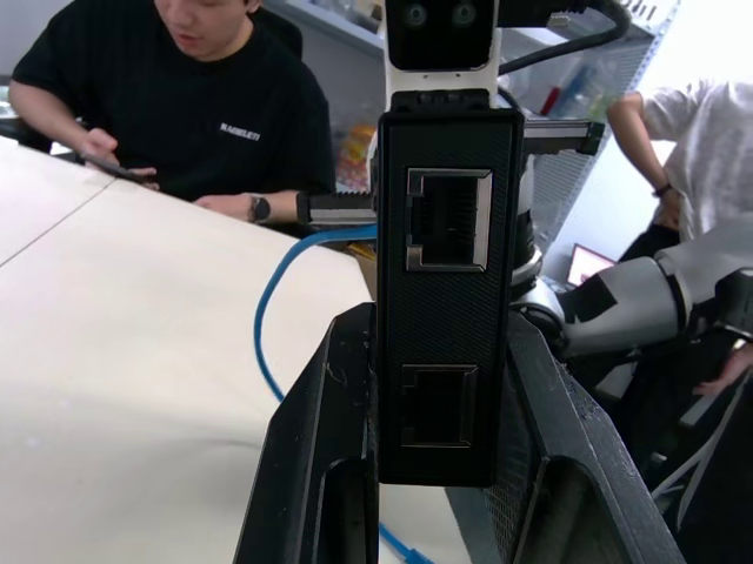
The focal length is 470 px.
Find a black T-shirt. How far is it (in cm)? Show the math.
Position in the image: (194, 101)
Opposite edges: (18, 64), (329, 138)
Span in the image = √((329 − 18)² + (138 − 64)²) = 320 px
Physical span ≈ 58.0 cm
Depth = focal length × physical span ÷ span in the image = 470 × 58.0 ÷ 320 = 85.2 cm
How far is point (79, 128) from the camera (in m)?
0.834
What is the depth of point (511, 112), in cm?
7.0
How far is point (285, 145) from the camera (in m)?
0.905
